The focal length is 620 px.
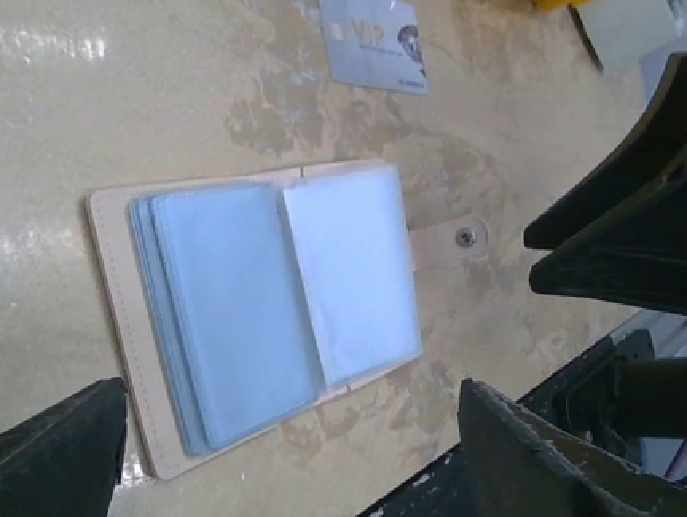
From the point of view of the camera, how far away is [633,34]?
1.858ft

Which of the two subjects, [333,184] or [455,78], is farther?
[455,78]

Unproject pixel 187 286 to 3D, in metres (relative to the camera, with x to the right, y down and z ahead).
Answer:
(-0.057, 0.010, 0.223)

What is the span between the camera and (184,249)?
224 mm

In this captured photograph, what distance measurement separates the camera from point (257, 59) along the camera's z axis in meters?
0.279

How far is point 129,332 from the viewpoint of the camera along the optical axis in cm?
21.4

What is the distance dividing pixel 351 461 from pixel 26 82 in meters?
0.206

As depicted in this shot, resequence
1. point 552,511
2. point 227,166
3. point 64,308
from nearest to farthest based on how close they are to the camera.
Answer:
point 552,511, point 64,308, point 227,166

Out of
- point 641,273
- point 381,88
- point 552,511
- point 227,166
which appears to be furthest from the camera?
point 381,88

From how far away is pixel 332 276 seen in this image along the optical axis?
278mm

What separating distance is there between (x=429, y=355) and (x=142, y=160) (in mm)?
189

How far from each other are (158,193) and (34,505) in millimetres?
152

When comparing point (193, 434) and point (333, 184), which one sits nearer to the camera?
point (193, 434)

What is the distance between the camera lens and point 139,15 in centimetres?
23.7

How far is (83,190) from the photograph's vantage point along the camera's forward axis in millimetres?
211

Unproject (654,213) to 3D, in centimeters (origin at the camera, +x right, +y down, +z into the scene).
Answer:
(13.3, -1.9, 26.9)

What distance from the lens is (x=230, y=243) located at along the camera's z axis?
239mm

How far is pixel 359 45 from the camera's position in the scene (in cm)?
33.4

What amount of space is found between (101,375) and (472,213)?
0.261m

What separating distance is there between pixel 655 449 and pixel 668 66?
13.13 inches

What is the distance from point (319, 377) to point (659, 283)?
0.157 meters

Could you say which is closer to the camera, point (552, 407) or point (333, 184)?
point (333, 184)

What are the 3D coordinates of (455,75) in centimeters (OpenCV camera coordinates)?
(7.1, -11.6, 40.3)
